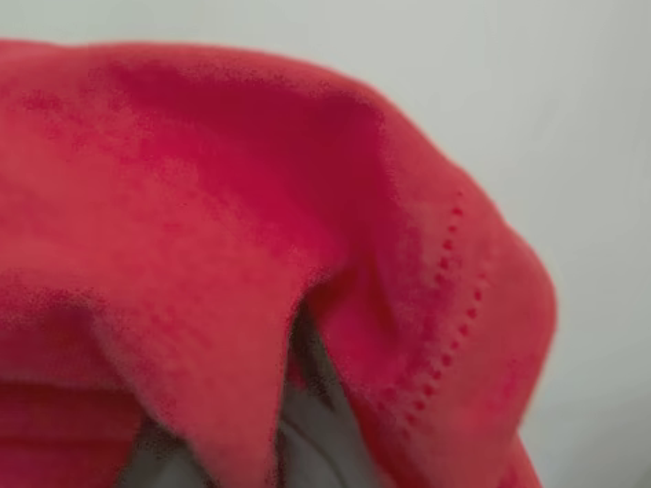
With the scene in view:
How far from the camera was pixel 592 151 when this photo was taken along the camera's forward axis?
0.537 metres

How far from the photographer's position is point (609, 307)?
0.575 meters

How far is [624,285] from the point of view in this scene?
1.853 ft

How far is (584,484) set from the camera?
641 mm

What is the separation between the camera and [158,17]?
602mm

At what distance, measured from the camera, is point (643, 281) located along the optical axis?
21.99 inches

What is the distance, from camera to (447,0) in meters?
0.530
